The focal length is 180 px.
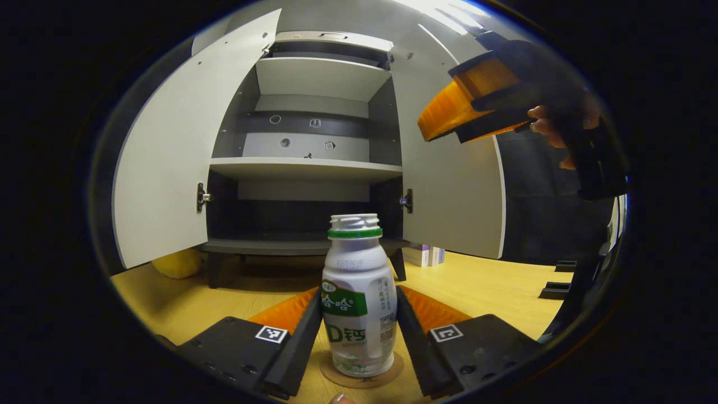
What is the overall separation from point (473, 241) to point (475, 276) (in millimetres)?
304

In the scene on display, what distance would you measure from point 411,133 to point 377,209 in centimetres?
30.9

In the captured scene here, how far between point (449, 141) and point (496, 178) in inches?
5.02

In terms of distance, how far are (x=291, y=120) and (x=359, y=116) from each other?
0.291 metres

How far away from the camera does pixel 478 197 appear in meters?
0.239

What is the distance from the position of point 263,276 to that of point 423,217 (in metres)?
0.477

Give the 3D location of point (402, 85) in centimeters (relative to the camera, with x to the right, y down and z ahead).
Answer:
(13.3, -40.4, 41.7)

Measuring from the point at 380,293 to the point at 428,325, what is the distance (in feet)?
0.135

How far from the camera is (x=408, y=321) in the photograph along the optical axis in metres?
0.087

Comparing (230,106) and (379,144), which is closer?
(230,106)

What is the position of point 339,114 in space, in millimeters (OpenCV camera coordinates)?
(-78, -429, 671)

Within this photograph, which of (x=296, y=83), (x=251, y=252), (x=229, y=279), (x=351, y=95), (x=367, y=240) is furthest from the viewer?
(x=351, y=95)

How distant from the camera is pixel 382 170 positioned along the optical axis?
0.424 m

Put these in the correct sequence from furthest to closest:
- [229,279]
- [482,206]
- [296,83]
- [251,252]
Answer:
1. [296,83]
2. [229,279]
3. [251,252]
4. [482,206]

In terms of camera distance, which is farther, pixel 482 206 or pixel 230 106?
pixel 230 106

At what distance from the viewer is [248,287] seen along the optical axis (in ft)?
1.168

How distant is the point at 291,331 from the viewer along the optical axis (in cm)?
7.0

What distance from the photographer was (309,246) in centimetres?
37.6

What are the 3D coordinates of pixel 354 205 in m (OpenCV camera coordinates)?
(-0.015, 0.004, 0.672)

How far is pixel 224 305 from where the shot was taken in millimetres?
243

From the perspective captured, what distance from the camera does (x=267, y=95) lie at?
56.8 centimetres

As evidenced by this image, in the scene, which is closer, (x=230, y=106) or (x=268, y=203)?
(x=230, y=106)

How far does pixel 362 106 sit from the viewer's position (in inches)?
27.80
